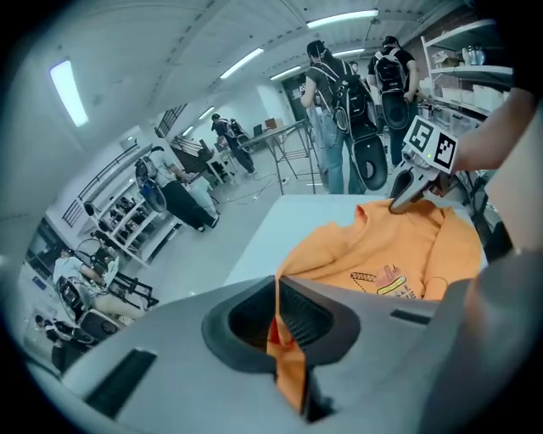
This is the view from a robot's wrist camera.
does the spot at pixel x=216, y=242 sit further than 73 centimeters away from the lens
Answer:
yes
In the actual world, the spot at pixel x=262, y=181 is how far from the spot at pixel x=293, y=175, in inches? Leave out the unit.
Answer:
25.4
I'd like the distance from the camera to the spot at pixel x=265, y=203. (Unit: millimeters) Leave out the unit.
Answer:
1920
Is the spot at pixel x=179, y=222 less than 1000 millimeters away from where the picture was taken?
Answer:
no
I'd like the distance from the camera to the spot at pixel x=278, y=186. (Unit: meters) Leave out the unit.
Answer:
2.150
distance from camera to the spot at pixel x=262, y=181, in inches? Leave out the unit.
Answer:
99.9
